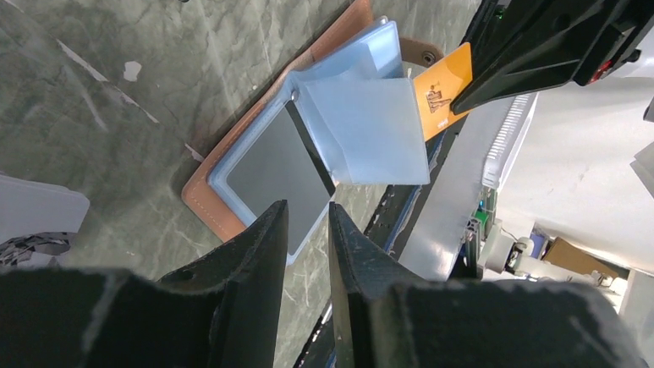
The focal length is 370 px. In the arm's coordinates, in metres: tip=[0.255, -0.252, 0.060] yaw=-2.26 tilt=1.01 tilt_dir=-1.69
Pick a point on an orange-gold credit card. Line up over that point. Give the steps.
Orange-gold credit card: pixel (439, 84)
Spot straight below the gripper: (238, 182)
Gap right in the picture ~ 0.125 m
Gap up in the picture ~ 0.033 m
Picture right, in the arm's axes = (cos(yaw), sin(yaw)) = (cos(-2.26), sin(-2.26)) = (-0.636, -0.772)
Picture up, in the arm's axes = (-sin(yaw), cos(yaw)) = (0.772, -0.636)
Move = gap right * picture right + gap up * picture up = 0.125 * (-0.636, -0.772) + 0.033 * (0.772, -0.636) = (-0.054, -0.117) m
New position = tip + move = (0.255, -0.252) + (-0.054, -0.117) = (0.201, -0.369) m
Length of the move = sqrt((-0.054)**2 + (-0.117)**2) = 0.129 m
Lined up already (within 0.02 m)? 0.129 >= 0.02, so no
